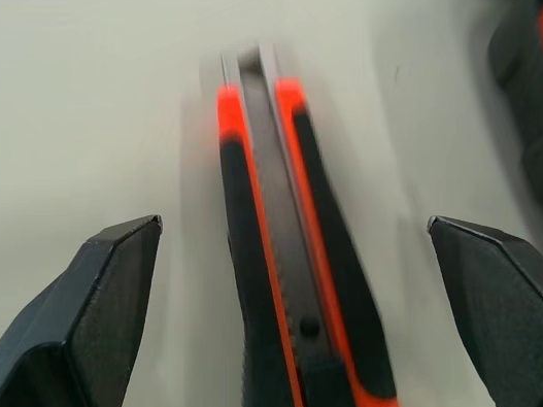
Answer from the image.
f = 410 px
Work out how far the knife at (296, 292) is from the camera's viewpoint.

Roughly 97 mm.

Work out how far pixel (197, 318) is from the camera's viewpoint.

Roughly 103 mm.

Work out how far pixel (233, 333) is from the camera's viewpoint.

Roughly 103 mm.

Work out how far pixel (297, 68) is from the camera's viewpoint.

Roughly 132 mm.

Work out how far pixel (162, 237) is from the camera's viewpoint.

Roughly 110 mm.

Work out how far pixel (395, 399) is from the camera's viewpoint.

Roughly 88 mm.

